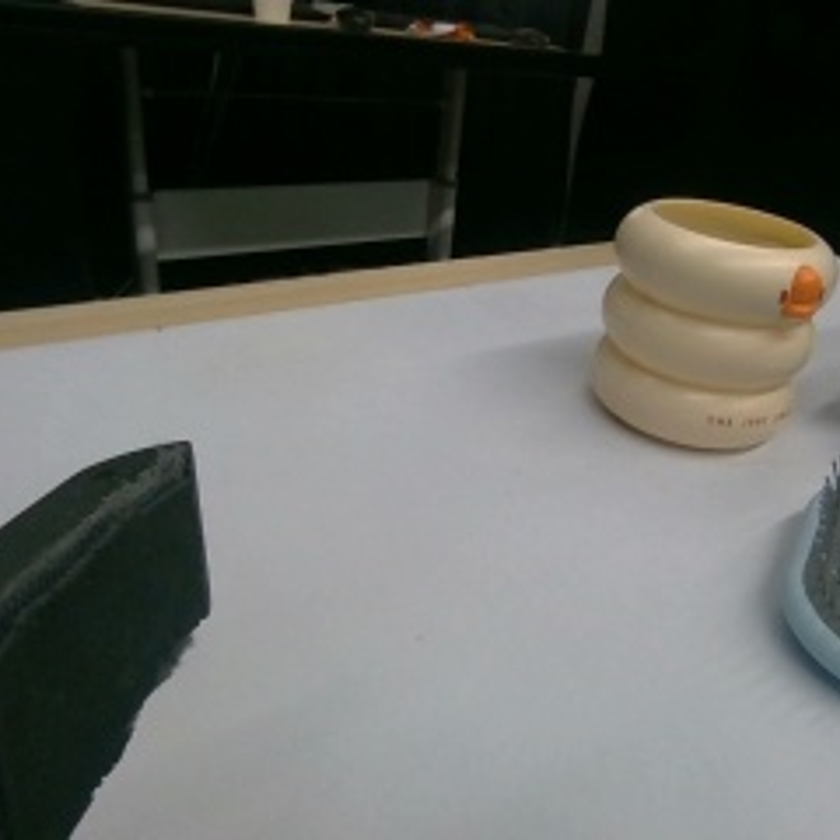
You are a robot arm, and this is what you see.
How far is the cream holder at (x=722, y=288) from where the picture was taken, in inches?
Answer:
12.6
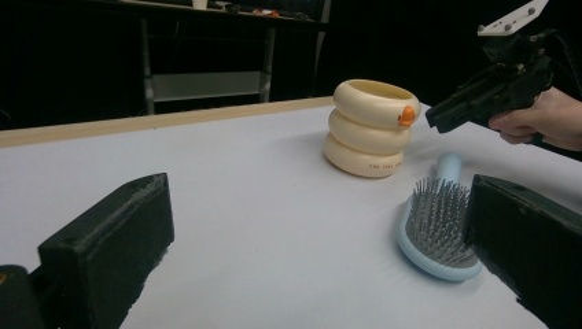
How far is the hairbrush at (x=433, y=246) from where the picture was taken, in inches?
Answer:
9.4
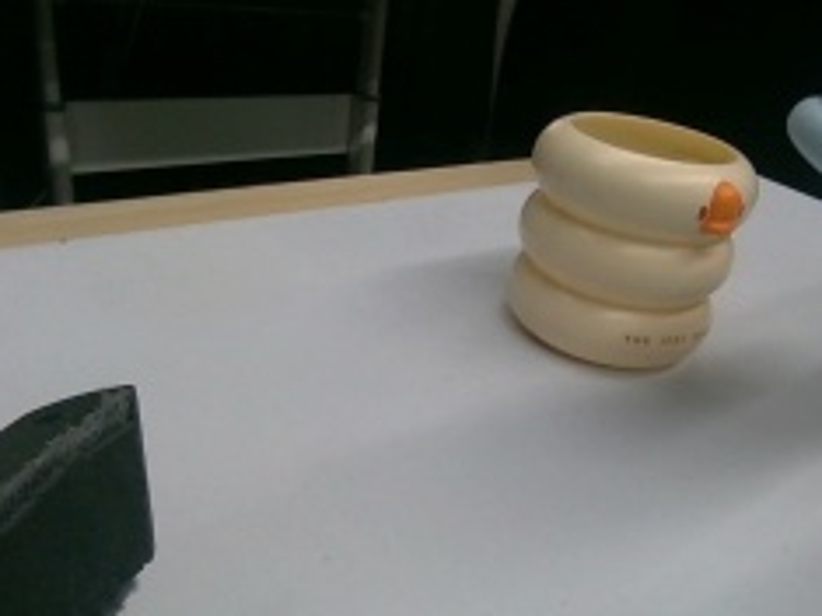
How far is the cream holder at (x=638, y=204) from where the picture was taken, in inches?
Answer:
12.4
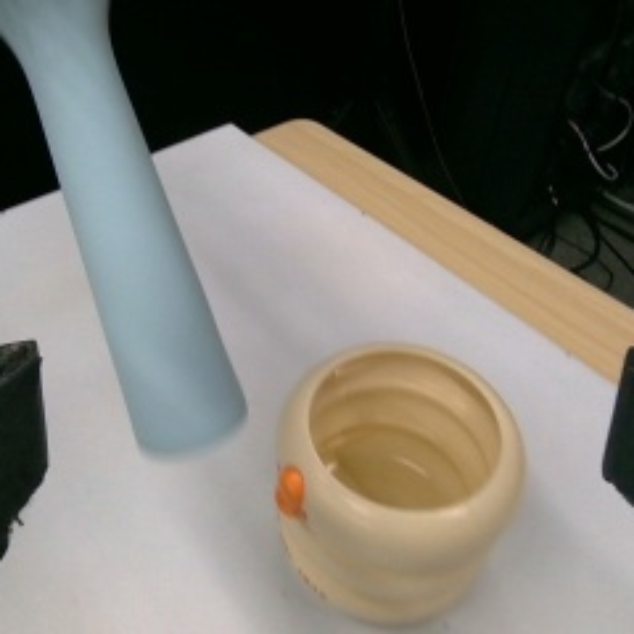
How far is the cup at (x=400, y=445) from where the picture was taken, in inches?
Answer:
11.3
